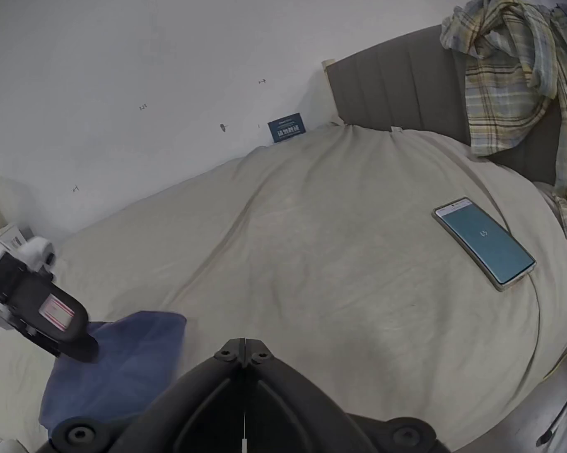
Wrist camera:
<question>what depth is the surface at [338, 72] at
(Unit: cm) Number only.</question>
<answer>87.1</answer>
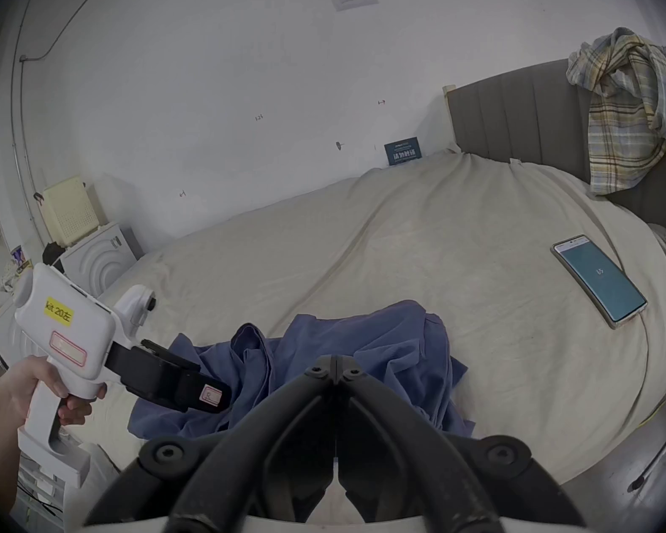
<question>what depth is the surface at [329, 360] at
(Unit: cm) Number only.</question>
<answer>10.5</answer>
